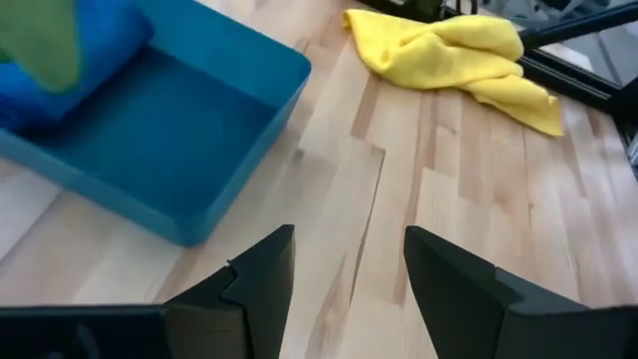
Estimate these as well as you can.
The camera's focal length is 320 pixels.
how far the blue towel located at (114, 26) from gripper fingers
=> 30.2cm
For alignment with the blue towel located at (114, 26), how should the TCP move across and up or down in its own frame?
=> 19.4cm to the left, then 8.9cm up
